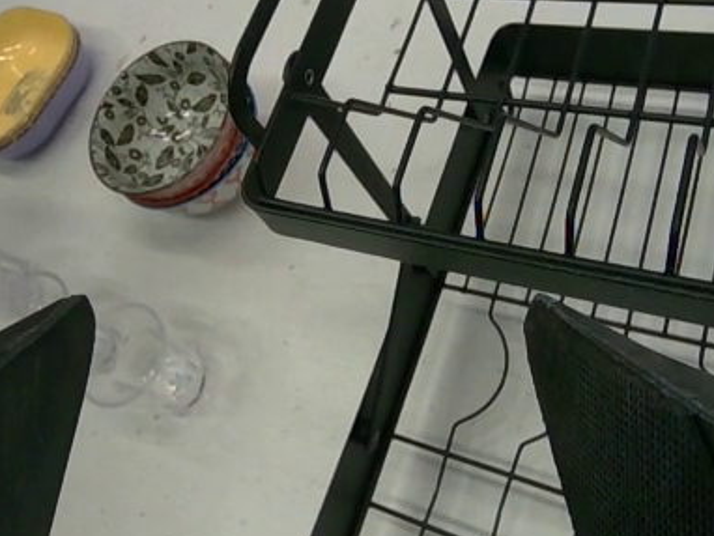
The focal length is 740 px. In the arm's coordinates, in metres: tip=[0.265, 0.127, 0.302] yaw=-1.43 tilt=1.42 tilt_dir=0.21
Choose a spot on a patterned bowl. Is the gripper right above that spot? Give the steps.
Patterned bowl: at (167, 120)
Where the gripper would land: (524, 490)
Error right in the image: about -0.218 m
Error up in the image: about 0.266 m
Image right, in the arm's axes = (cos(yaw), sin(yaw)) = (cos(-1.43), sin(-1.43)) = (0.140, -0.990)
Image up, in the arm's axes = (-sin(yaw), cos(yaw)) = (0.990, 0.140)
Move = error right * image right + error up * image up = -0.218 * (0.140, -0.990) + 0.266 * (0.990, 0.140) = (0.233, 0.253) m
Goal = tip + move = (0.265, 0.127) + (0.233, 0.253) = (0.498, 0.380) m
Distance to move = sqrt(0.233^2 + 0.253^2) = 0.344 m
Lined up (within 0.02 m)? 0.344 >= 0.02, so no
